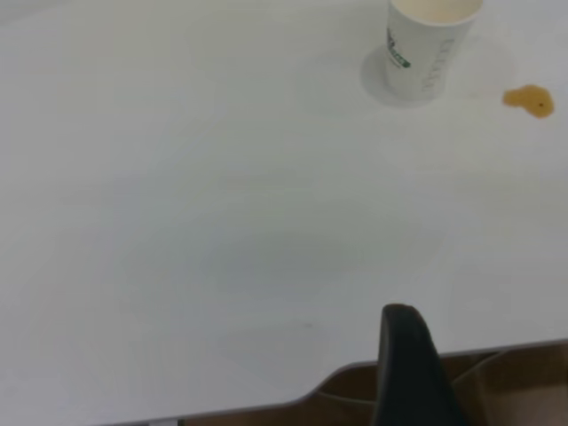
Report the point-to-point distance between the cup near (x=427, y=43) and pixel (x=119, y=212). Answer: 33.3 cm
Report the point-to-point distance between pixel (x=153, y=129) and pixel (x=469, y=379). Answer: 92.7 cm
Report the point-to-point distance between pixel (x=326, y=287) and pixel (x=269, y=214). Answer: 9.3 cm
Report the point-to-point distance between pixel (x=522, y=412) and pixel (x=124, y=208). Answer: 100.0 cm
